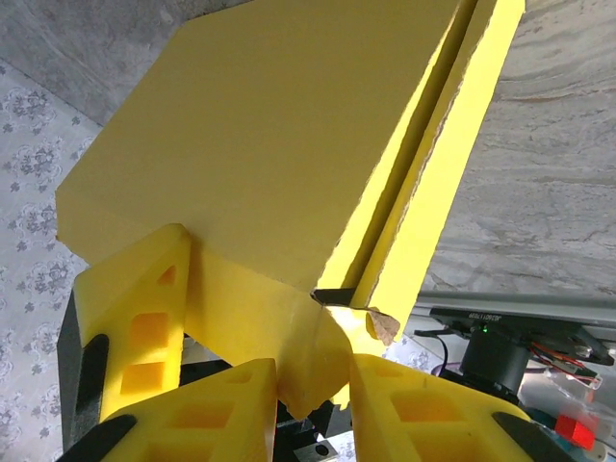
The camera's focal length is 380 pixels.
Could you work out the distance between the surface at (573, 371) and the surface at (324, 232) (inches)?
16.9 in
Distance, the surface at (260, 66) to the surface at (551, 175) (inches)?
6.4 in
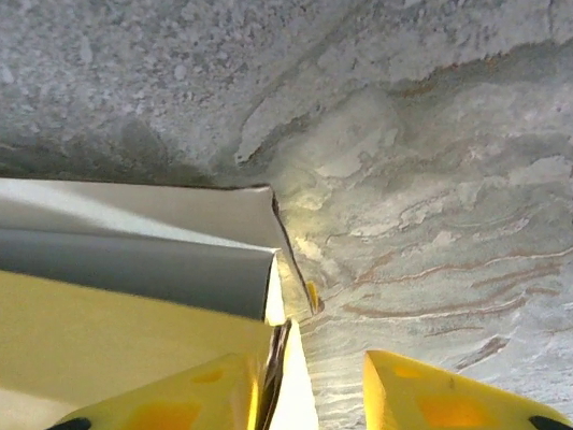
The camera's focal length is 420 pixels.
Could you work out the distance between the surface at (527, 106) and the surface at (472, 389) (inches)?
2.2 in
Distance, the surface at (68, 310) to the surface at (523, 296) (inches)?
4.9 in
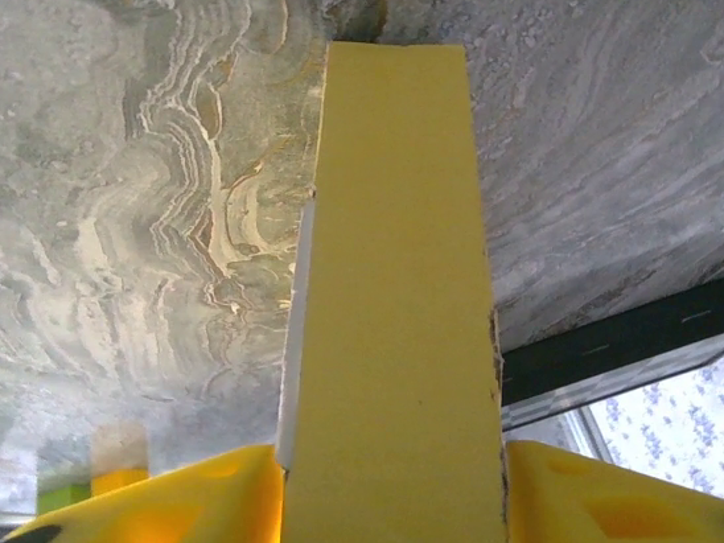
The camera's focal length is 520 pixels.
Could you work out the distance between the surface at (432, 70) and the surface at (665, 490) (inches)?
3.5 in
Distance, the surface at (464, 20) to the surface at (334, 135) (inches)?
1.8 in
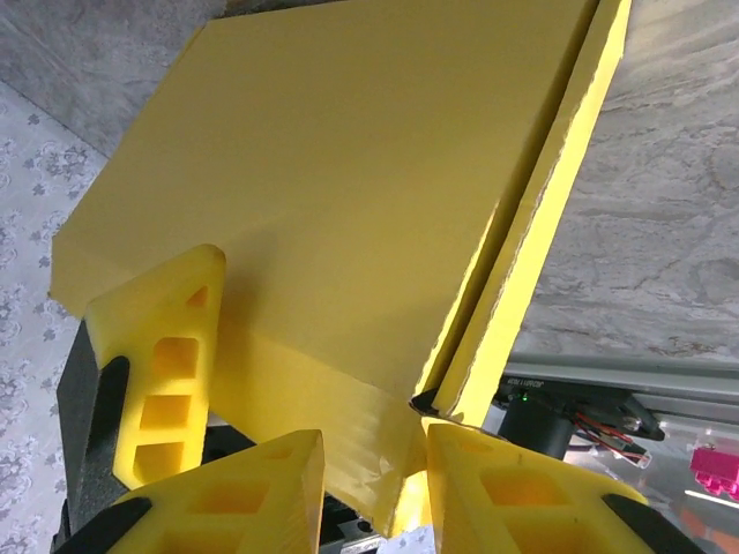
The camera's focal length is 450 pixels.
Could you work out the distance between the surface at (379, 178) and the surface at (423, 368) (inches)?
2.0 in
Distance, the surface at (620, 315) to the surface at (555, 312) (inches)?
1.7 in
